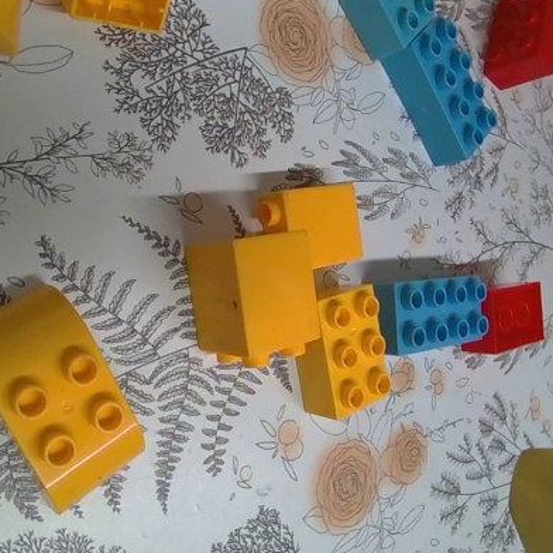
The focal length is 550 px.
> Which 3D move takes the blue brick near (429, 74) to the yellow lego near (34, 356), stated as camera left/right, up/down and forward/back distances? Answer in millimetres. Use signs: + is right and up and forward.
(-145, -115, -101)
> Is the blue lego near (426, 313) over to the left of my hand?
no
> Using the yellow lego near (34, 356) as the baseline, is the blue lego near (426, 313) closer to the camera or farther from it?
farther
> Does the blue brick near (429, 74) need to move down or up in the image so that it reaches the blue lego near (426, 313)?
down
